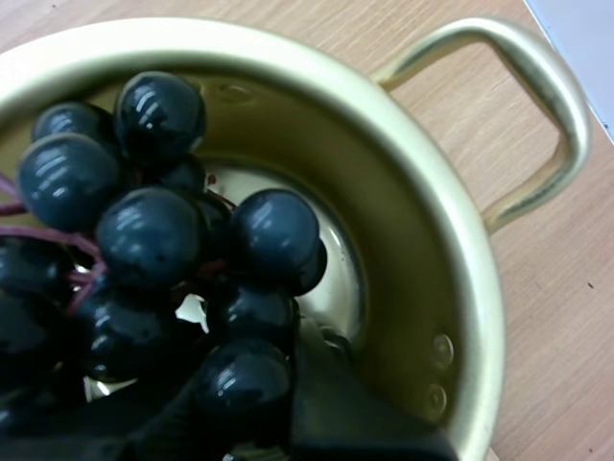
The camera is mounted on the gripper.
Input: Please give distance of the spot at pixel 341,130 from the spot at pixel 570,122. I need it in cm. Round it.
Output: 5
Input: Taking 7 centimeters as the threshold, is the pot @ 451,289 beyond it from the camera?
Output: Yes
Input: Which is further into the scene, the spot at pixel 341,130 or the spot at pixel 363,303?
Output: spot at pixel 363,303
